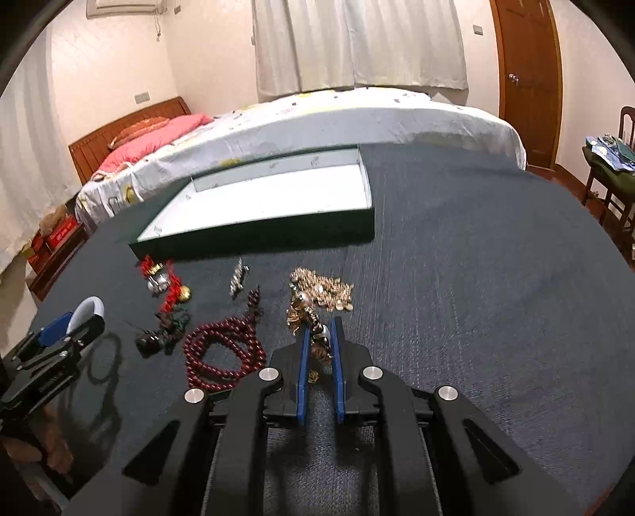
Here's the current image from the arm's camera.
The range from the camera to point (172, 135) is 115.0 cm.
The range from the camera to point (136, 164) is 86.3 cm.
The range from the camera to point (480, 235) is 21.3 cm.
